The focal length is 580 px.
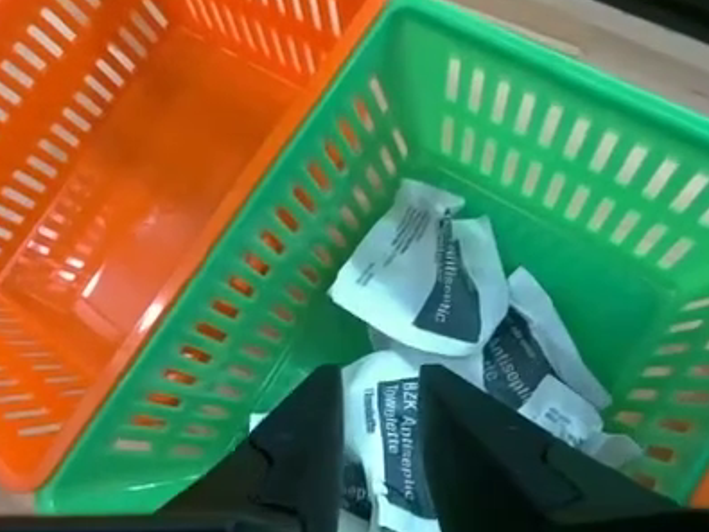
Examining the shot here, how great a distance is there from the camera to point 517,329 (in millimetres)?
162

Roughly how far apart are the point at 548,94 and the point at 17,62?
0.524 feet

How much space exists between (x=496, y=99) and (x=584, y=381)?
7.8 centimetres

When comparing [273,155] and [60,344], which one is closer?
[273,155]

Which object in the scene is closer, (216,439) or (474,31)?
(474,31)

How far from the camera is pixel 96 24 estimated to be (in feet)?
0.643

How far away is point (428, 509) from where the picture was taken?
0.478 feet

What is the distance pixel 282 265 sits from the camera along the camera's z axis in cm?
15.8

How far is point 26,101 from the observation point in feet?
0.620

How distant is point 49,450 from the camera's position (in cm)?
12.9

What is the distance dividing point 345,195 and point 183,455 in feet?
0.288

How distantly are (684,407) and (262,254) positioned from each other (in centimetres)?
10.3

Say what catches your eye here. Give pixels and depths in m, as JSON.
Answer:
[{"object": "white packet", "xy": [397, 446], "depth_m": 0.148}]

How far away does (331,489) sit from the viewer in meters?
0.081

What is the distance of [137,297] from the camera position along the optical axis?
0.647ft

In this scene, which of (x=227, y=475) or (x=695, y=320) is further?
(x=695, y=320)

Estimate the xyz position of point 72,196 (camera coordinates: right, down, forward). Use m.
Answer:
(-0.104, -0.025, 0.211)

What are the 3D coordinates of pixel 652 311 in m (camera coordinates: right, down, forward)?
(0.083, 0.013, 0.166)
